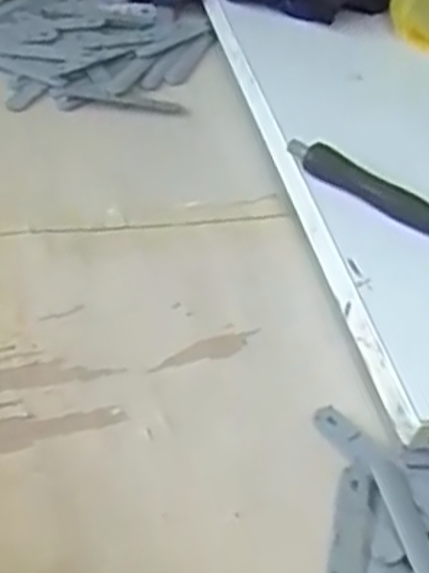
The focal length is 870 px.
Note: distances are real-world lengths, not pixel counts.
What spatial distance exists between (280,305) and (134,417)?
12.3 cm

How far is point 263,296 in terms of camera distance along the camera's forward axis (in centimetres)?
54.6

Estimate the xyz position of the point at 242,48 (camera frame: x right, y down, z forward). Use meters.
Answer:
(0.022, -0.182, 0.661)

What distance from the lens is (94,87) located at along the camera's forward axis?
26.06 inches

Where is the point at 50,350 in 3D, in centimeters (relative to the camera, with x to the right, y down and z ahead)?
(-9.3, 3.6, 49.4)

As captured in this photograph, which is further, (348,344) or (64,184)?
(64,184)

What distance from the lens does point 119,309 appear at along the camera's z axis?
0.521 meters

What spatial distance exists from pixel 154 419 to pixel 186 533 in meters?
0.069

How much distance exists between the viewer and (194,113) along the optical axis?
0.656m

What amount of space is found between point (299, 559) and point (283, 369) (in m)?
0.114

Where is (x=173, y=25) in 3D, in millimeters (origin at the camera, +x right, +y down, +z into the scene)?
(-35, -219, 725)

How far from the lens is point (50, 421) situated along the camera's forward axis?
46.4 cm

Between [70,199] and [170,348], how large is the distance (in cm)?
13.0

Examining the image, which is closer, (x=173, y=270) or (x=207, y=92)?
(x=173, y=270)

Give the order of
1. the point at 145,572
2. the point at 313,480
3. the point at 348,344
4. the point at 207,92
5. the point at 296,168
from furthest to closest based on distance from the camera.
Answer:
the point at 207,92
the point at 296,168
the point at 348,344
the point at 313,480
the point at 145,572

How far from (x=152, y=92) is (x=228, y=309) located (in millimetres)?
225

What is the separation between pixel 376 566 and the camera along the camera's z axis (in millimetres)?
426

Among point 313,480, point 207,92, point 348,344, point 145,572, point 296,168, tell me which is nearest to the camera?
point 145,572

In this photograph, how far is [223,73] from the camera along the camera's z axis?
2.222 ft

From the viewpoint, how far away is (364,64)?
2.224ft

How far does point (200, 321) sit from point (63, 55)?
26.8cm

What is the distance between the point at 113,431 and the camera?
1.539 ft

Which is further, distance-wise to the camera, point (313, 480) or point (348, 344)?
point (348, 344)
